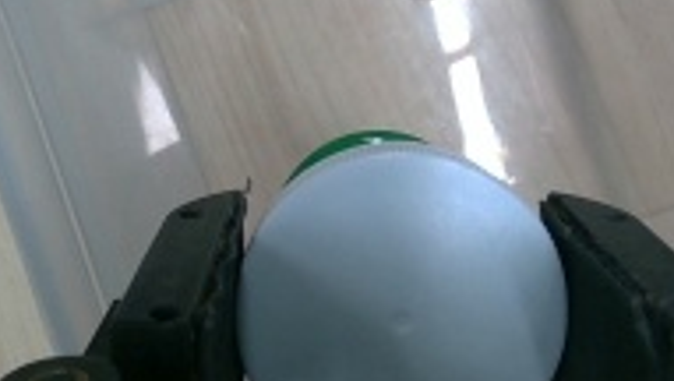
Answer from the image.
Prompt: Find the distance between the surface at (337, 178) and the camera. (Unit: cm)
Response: approx. 8.8 centimetres

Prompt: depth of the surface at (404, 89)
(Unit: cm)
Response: approx. 19.1 centimetres

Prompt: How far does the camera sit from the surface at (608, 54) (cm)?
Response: approx. 19.2 centimetres

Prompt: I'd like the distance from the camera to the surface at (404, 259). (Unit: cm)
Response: approx. 8.7 centimetres

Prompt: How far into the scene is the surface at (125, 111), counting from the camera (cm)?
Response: approx. 19.1 centimetres

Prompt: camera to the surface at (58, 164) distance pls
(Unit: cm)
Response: approx. 19.2 centimetres

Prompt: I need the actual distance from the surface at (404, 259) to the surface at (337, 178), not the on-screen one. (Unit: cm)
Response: approx. 1.2 centimetres

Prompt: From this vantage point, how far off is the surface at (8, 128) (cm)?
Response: approx. 19.1 centimetres

